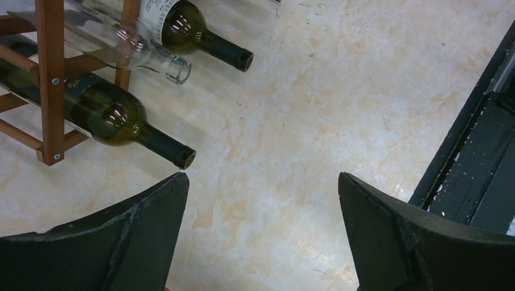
<question>In an image editor, if I drag the wine bottle @ [104, 111] horizontally until it overlaps the gripper, which direction, right or left, do I drag?</question>
<answer>Right.</answer>
<question>Which side edge, right or left, would the wine bottle @ [104, 111] leave the frame through if it took the shortest horizontal path out?</question>
<answer>Left.</answer>
